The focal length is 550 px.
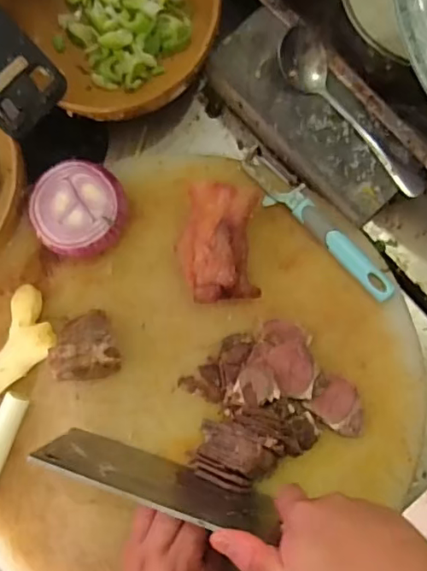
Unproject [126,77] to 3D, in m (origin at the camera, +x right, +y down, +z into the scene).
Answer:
(-0.079, -0.188, 0.518)

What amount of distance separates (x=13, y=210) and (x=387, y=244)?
335 mm

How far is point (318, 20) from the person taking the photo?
0.545m

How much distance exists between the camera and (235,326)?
0.487 m

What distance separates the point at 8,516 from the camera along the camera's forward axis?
462 mm

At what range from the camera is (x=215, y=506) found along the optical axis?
395 mm

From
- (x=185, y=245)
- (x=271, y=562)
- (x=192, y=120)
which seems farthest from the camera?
(x=192, y=120)

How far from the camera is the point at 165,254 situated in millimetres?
497

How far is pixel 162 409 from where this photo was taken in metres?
0.482

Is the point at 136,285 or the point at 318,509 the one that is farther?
the point at 136,285

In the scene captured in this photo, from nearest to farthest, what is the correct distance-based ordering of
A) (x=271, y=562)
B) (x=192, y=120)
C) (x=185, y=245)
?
(x=271, y=562) → (x=185, y=245) → (x=192, y=120)

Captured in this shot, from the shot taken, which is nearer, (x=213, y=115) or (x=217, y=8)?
(x=217, y=8)

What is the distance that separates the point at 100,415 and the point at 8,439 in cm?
8.1

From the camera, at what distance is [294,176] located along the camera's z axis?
520 millimetres

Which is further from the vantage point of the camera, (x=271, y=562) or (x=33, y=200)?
(x=33, y=200)

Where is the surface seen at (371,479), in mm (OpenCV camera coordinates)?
(137, 170, 461)

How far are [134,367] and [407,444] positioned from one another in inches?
9.87

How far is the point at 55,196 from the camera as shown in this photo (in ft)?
1.534

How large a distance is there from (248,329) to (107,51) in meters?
0.288

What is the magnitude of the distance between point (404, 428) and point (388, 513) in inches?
4.88

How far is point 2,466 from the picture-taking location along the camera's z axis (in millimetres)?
466

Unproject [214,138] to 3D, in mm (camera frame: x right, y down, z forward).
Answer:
(1, -137, 532)

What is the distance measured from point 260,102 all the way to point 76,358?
272 mm
